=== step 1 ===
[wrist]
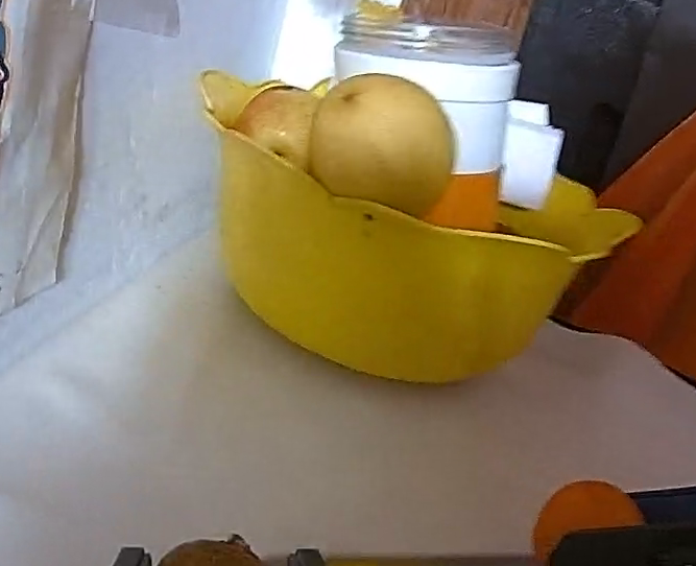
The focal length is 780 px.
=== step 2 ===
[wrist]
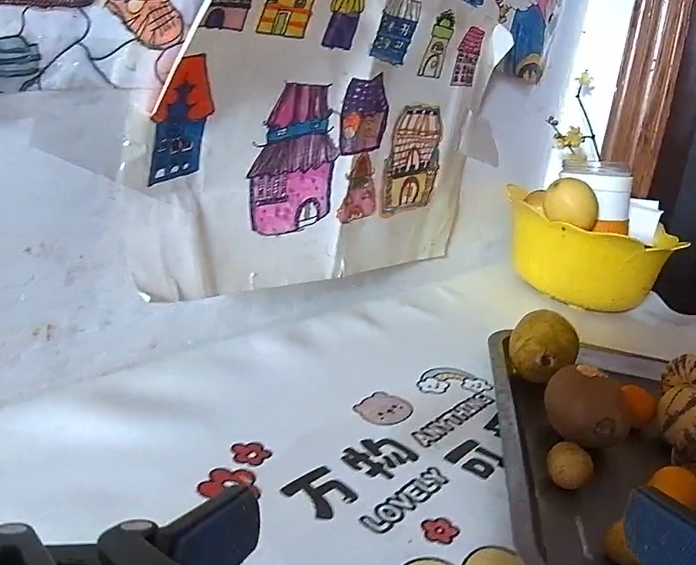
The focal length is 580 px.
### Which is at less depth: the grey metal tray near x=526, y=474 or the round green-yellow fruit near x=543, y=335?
grey metal tray

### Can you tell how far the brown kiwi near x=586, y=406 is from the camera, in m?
0.32

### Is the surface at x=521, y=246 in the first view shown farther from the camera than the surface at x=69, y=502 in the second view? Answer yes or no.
Yes.

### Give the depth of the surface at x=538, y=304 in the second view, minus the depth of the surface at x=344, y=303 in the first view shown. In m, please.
0.26

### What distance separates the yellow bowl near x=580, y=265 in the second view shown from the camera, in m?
0.55

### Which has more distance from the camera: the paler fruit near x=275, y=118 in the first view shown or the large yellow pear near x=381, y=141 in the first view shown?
paler fruit

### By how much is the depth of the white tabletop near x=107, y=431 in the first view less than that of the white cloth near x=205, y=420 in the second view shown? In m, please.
0.04

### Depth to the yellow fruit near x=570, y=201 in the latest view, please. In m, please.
0.52

